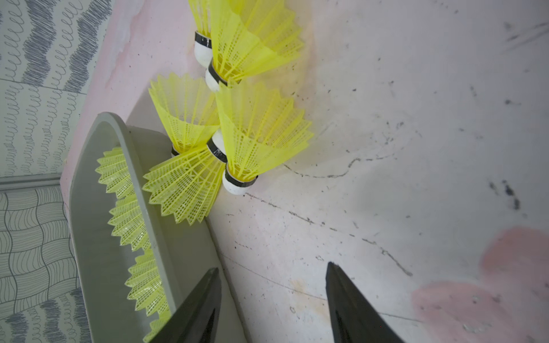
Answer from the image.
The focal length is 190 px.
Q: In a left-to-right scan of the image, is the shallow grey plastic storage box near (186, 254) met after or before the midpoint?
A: Before.
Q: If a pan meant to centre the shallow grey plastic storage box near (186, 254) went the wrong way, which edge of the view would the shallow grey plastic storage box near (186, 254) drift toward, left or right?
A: Left.
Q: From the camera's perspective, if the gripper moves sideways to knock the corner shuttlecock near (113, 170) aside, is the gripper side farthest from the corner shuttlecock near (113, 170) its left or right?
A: Right.
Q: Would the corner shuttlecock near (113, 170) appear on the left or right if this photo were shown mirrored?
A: Right.
